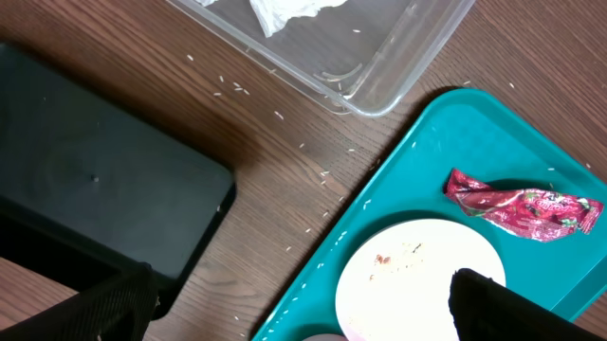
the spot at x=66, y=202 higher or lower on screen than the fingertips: higher
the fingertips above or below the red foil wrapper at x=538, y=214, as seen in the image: below
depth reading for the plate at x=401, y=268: 33.9 centimetres
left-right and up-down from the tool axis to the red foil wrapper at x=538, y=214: right: 23.2 centimetres, then down: 10.0 centimetres
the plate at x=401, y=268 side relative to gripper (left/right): right
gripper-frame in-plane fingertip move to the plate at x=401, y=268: right: 10.7 centimetres, then down: 17.4 centimetres
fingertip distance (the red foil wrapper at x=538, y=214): 31.1 centimetres
